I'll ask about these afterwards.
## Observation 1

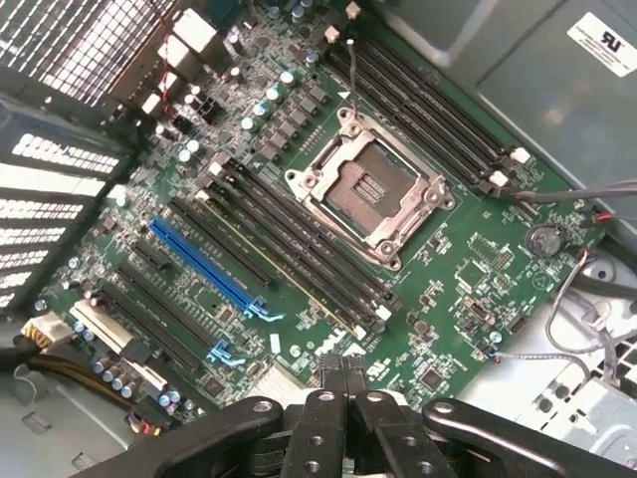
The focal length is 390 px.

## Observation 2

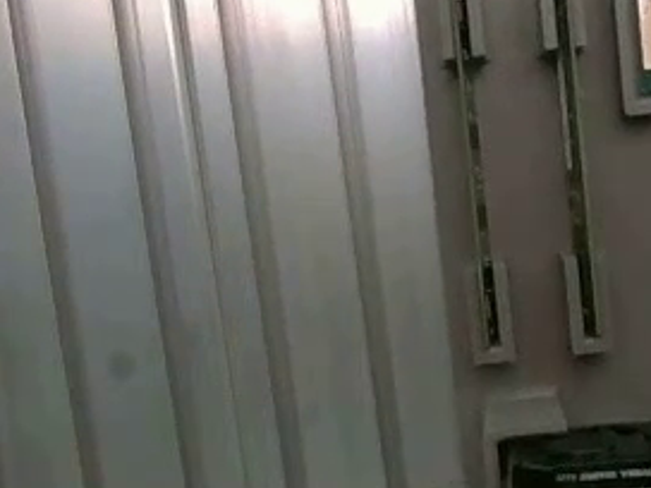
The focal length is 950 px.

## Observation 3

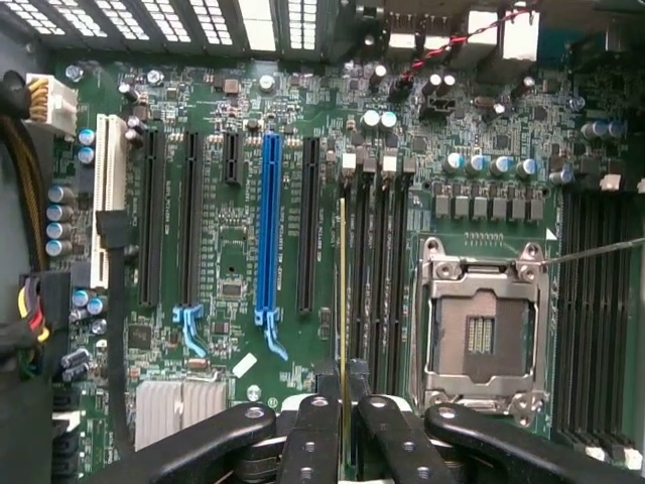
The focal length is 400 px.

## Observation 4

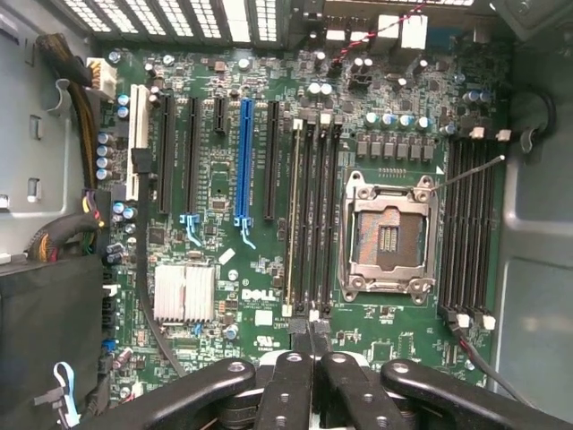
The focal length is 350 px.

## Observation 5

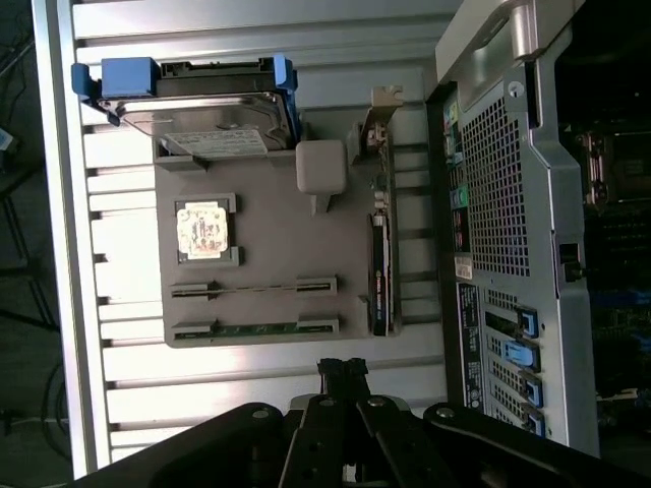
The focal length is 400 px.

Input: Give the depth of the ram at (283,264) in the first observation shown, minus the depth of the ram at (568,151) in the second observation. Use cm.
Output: -6.1 cm
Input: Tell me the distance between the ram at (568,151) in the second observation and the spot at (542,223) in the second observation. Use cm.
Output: about 3.0 cm
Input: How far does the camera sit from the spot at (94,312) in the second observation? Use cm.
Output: about 39.1 cm
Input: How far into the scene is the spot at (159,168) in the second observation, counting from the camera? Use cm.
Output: about 38.3 cm
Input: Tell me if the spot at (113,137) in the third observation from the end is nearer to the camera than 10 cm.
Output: no
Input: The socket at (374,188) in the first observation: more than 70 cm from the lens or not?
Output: no
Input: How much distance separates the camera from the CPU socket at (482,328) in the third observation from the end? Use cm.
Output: about 21.7 cm
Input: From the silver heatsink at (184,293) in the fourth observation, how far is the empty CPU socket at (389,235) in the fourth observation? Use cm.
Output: about 16.8 cm
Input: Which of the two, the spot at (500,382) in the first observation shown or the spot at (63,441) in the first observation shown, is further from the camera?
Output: the spot at (500,382) in the first observation shown
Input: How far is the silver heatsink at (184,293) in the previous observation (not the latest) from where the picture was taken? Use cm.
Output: about 27.3 cm
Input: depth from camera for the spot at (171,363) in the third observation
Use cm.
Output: about 21.2 cm
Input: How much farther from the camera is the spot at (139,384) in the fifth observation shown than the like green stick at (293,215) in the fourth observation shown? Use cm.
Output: 9.9 cm
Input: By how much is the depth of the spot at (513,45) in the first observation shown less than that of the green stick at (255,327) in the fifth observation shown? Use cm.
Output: 15.7 cm
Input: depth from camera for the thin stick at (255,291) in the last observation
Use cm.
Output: about 34.3 cm
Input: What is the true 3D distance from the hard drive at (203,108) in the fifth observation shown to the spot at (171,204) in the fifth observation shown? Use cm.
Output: about 16.0 cm
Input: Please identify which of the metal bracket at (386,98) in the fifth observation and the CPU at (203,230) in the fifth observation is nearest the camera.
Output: the metal bracket
